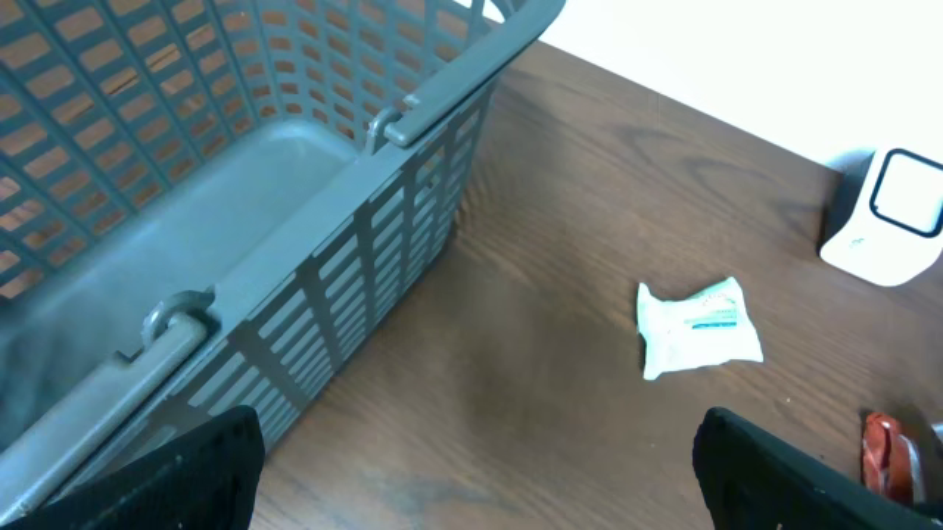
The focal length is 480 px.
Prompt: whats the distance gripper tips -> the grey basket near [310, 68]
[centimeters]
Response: 43.5 cm

